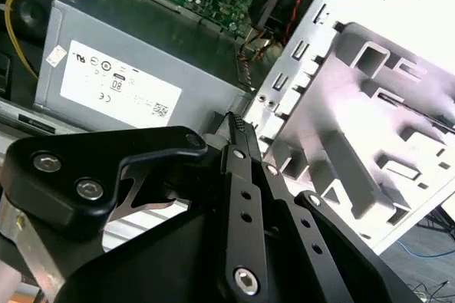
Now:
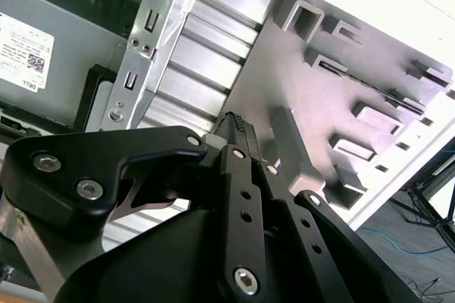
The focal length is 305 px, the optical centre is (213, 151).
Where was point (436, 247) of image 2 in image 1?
[447, 250]
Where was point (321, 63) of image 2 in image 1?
[380, 94]
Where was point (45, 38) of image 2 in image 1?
[173, 90]
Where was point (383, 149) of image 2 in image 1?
[427, 170]
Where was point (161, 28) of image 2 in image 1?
[287, 88]
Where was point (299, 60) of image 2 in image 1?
[356, 90]
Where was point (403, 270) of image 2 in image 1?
[413, 273]
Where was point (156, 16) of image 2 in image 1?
[285, 78]
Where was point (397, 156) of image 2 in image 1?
[438, 175]
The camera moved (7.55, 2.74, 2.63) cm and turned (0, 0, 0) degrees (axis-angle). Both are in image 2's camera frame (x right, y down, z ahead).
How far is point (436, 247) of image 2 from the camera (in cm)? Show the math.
Match in image 1: (447, 250)
Lens distortion: too large to triangulate
Depth by eye ≈ 166.3 cm
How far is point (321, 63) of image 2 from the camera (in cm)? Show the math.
Match in image 1: (380, 94)
Lens distortion: small
Without the rotation = (380, 94) rotated by (0, 0, 0) degrees = (380, 94)
Parallax in x = 380 - 321 = 59 px
Pixels from centre = 380 - 213 = 167 px
Depth = (focal length * move right - pixels from centre * move ahead) / parallax = (305 * 7.55 - 167 * 2.63) / 59 = (2302.75 - 439.21) / 59 = 1863.54 / 59 = 31.6 cm
